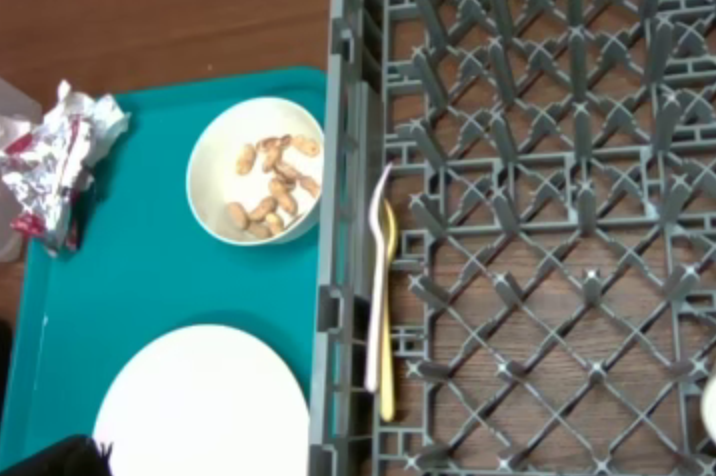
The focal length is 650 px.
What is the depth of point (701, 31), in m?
0.46
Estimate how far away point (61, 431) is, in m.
0.54
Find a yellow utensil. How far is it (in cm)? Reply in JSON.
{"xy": [391, 221], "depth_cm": 46.4}
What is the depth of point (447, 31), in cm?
51.5
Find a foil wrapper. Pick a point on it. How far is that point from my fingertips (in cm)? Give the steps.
Where the fingertips would meet: pixel (409, 473), depth ≈ 9.5 cm
Foil wrapper: pixel (45, 155), depth ≈ 54.7 cm
Forward = object depth − fingertip depth = 54.7 − 9.5 = 45.2 cm
Right of the fingertips ≈ -30.9 cm
Down from the fingertips ≈ -10.2 cm
Distance = √(forward² + right² + down²) = √(45.2² + (-30.9)² + (-10.2)²) = 55.7 cm
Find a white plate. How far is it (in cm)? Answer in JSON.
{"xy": [205, 415], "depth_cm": 50.3}
